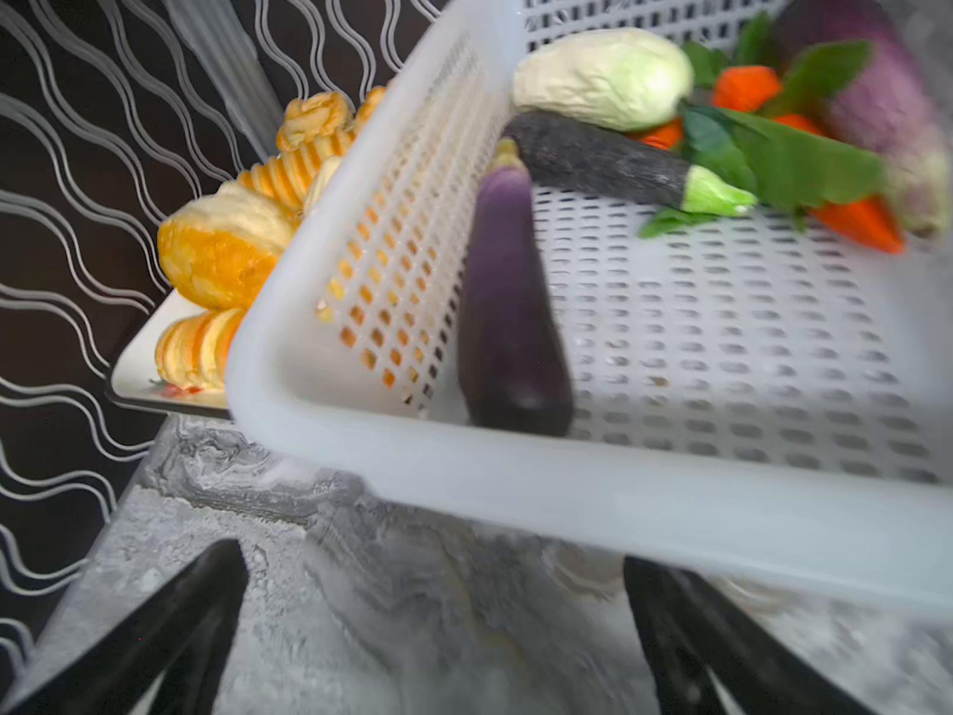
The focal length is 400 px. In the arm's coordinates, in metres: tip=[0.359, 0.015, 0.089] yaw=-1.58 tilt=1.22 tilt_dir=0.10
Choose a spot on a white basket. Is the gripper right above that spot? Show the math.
White basket: pixel (777, 363)
Going straight down, the gripper lands at: (492, 624)
Gap right in the picture ≈ 0.133 m
Gap up in the picture ≈ 0.080 m
Picture right, in the arm's axes = (cos(yaw), sin(yaw)) = (cos(-1.58), sin(-1.58)) = (-0.009, -1.000)
Picture up, in the arm's axes = (-sin(yaw), cos(yaw)) = (1.000, -0.009)
Move = gap right × picture right + gap up × picture up = 0.133 × (-0.009, -1.000) + 0.080 × (1.000, -0.009) = (0.079, -0.134) m
New position = tip + move = (0.359, 0.015) + (0.079, -0.134) = (0.438, -0.119) m
Length of the move = √(0.079² + (-0.134)²) = 0.156 m
Lined up (within 0.02 m)? 0.156 ≥ 0.02, so no
